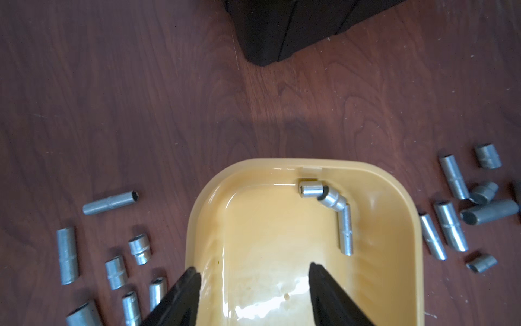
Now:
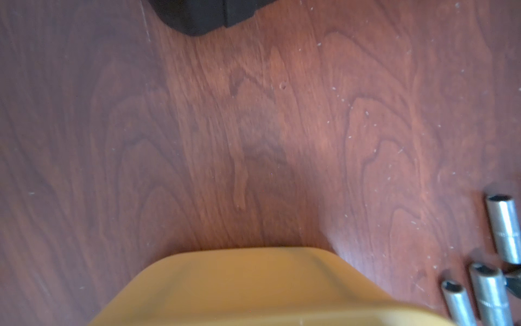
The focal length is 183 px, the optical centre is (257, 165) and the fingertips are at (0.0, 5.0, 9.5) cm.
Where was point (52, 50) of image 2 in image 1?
[193, 74]
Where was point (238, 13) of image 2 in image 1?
[285, 55]
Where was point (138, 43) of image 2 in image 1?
[233, 70]
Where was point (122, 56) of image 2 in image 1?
[225, 77]
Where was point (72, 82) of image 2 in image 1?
[200, 89]
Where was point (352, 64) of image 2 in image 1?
[345, 79]
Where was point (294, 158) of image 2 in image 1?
[313, 129]
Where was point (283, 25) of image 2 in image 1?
[306, 60]
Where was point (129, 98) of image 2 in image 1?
[227, 97]
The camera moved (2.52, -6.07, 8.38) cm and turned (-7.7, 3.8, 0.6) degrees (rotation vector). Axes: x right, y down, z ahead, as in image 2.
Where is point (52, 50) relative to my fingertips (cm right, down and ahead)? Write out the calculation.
Match in image 1: (193, 74)
Lens distortion: small
With the camera's turn undone = (193, 74) rotated by (7.7, -3.8, -0.6) degrees = (172, 39)
Parallax in x = 172 - 52 = 120 px
Pixels from centre = 172 - 257 = -85 px
Depth = (focal length * move right - pixels from centre * move ahead) / parallax = (183 * 2.52 - (-85) * 8.38) / 120 = (461.16 - (-712.3)) / 120 = 1173.46 / 120 = 9.8 cm
Right of the camera: about -11.1 cm
Down from the camera: about -5.8 cm
From the fingertips = (right, down, depth) - fingertips = (-11.1, -5.8, 9.8) - (0.0, 5.0, 9.5) = (-11.1, -10.8, 0.3) cm
Would the fingertips close on that exact spot? no
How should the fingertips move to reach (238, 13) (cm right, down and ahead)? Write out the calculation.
Match in image 1: (285, 55)
Lens distortion: small
With the camera's turn undone = (285, 55) rotated by (7.7, -3.8, -0.6) degrees = (273, 19)
Parallax in x = 273 - 238 = 35 px
Pixels from centre = 273 - 257 = 16 px
Depth = (focal length * move right - pixels from centre * move ahead) / parallax = (183 * 2.52 - 16 * 8.38) / 35 = (461.16 - 134.08) / 35 = 327.08 / 35 = 9.3 cm
Right of the camera: about -1.0 cm
Down from the camera: about -7.3 cm
From the fingertips = (right, down, depth) - fingertips = (-1.0, -7.3, 9.3) - (0.0, 5.0, 9.5) = (-1.0, -12.3, -0.2) cm
Would the fingertips close on that exact spot? no
